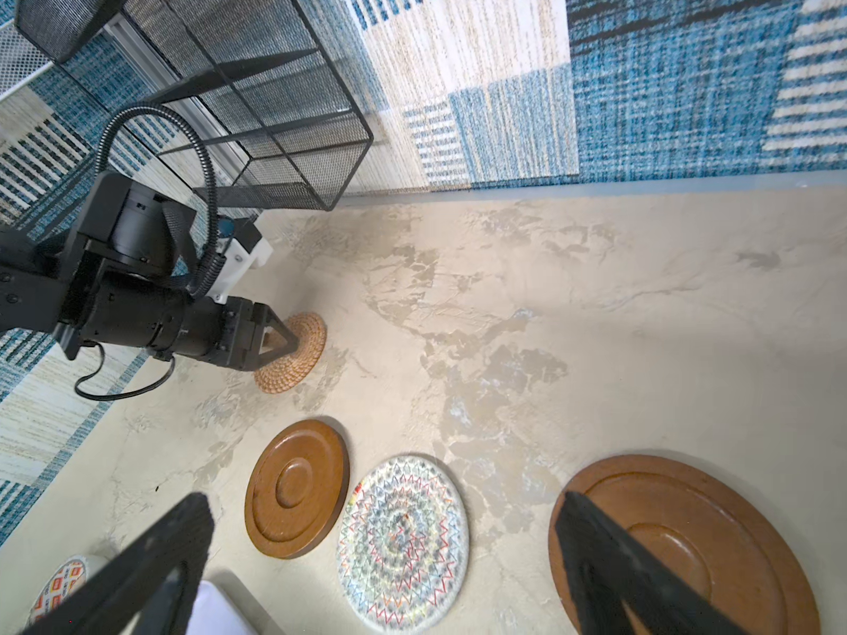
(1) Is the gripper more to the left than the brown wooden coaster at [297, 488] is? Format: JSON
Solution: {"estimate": false}
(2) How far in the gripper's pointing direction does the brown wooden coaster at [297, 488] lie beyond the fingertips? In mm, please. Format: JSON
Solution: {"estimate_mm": 165}
